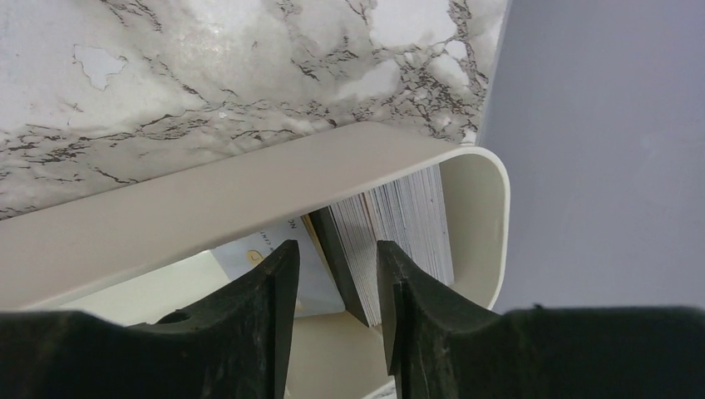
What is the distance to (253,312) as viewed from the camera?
79 mm

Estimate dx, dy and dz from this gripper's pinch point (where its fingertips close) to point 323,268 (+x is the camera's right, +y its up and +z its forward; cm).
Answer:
(-0.8, -1.4, 2.6)

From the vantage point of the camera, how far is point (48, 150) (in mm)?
137

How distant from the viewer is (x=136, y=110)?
147 millimetres

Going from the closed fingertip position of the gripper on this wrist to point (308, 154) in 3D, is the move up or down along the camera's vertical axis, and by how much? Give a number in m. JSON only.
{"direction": "up", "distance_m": 0.039}

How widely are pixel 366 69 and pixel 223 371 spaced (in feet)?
0.546

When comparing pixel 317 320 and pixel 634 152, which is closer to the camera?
pixel 317 320

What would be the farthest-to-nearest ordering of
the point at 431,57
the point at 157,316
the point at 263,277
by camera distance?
the point at 431,57
the point at 157,316
the point at 263,277

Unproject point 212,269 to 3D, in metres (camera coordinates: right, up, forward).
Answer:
(-0.074, -0.035, 0.186)

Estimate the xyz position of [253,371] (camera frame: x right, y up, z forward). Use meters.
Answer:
(-0.022, -0.036, 0.077)

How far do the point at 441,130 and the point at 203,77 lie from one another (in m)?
0.144

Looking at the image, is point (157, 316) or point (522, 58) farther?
point (522, 58)

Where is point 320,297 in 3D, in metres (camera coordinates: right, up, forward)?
(-0.018, -0.050, 0.190)

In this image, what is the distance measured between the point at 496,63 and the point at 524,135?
2.21 inches

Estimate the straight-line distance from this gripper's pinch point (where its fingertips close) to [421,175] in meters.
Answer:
0.048

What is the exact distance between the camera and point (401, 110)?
21.1 centimetres

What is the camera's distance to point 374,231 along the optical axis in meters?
0.156

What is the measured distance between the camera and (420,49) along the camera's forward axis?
0.203 m

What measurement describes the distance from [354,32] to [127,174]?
125mm

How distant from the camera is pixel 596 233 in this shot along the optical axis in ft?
0.786

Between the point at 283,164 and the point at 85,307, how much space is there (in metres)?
0.114

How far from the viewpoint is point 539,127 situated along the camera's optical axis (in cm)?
25.9

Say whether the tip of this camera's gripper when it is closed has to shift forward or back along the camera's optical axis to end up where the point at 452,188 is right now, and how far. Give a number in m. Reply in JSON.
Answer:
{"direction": "forward", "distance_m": 0.023}

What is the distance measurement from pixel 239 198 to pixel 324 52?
0.309ft

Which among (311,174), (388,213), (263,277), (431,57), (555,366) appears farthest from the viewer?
(431,57)

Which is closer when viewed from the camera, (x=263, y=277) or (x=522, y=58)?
(x=263, y=277)

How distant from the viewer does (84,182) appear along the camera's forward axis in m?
0.146
